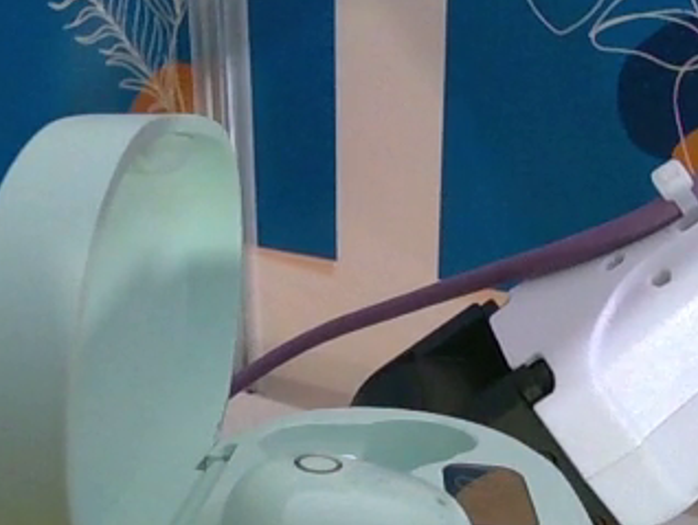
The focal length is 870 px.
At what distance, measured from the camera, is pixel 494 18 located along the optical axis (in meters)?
0.719

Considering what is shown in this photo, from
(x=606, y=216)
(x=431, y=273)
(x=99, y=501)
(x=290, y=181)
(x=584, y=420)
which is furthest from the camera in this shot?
(x=290, y=181)

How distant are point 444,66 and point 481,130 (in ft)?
0.212

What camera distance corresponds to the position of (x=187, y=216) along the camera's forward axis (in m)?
0.093

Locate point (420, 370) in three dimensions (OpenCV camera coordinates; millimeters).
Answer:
(20, 30, 240)

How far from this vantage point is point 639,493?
20.1cm

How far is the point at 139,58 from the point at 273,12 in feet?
0.447

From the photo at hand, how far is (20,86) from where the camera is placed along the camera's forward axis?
683 millimetres

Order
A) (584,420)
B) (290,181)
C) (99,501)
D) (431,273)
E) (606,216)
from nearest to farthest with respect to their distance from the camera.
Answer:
(99,501), (584,420), (606,216), (431,273), (290,181)

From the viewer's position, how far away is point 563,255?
0.776 feet

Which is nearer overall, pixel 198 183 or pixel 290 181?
pixel 198 183

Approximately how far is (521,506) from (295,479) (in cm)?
2.4

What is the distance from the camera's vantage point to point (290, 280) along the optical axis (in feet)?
2.965

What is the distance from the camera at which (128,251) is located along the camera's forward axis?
84mm

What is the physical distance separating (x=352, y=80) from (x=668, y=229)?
2.021 ft

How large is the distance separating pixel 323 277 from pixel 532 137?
266mm

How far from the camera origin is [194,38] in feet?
2.766

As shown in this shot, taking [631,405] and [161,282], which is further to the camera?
[631,405]

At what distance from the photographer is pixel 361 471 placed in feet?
0.240

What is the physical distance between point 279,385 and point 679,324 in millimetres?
775

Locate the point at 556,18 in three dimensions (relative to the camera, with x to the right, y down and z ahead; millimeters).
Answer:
(167, -196, 691)

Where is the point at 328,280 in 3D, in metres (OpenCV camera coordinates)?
(-0.021, 0.018, 0.878)
